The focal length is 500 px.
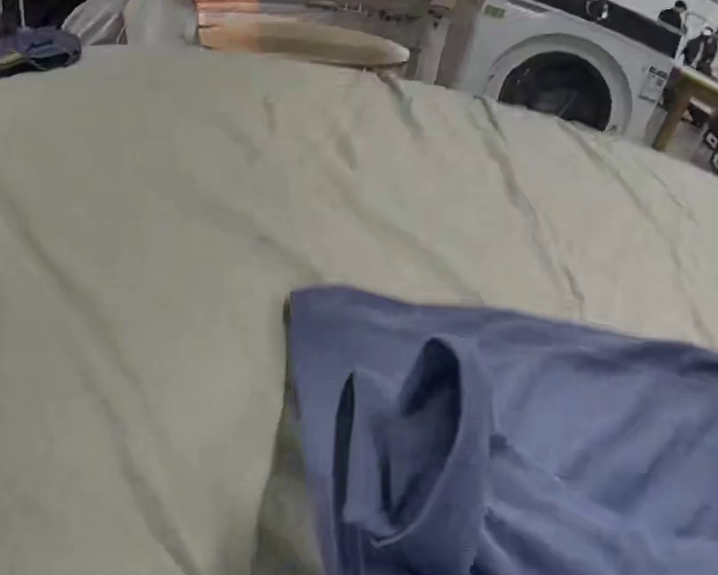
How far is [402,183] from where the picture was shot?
486mm

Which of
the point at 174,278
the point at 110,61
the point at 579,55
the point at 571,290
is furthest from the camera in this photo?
the point at 579,55

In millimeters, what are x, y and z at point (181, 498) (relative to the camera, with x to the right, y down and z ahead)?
(-84, 94, 206)

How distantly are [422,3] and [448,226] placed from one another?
1230 mm

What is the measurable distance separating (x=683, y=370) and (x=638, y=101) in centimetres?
133.5

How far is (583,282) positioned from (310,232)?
23.7cm

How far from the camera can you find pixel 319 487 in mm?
222

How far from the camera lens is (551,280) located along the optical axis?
1.333 ft

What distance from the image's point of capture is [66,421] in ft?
0.734

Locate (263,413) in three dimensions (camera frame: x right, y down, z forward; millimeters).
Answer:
(-50, 64, 251)

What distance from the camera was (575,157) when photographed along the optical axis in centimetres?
69.5

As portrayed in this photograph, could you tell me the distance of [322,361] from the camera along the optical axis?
280mm

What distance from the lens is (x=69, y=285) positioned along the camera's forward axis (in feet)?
0.980

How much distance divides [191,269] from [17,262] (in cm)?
13.2

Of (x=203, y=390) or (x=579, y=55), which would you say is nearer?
(x=203, y=390)

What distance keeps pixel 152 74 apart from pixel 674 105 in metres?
1.494

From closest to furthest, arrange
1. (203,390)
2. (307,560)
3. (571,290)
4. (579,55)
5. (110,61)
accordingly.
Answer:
1. (307,560)
2. (203,390)
3. (571,290)
4. (110,61)
5. (579,55)

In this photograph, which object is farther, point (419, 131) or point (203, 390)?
point (419, 131)

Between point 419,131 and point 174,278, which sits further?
point 419,131

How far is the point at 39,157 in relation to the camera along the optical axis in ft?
1.412

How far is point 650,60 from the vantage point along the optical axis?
1.238m

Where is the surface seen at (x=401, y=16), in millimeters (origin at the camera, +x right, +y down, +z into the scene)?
(127, -889, 1500)

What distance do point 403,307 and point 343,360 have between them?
0.224 ft
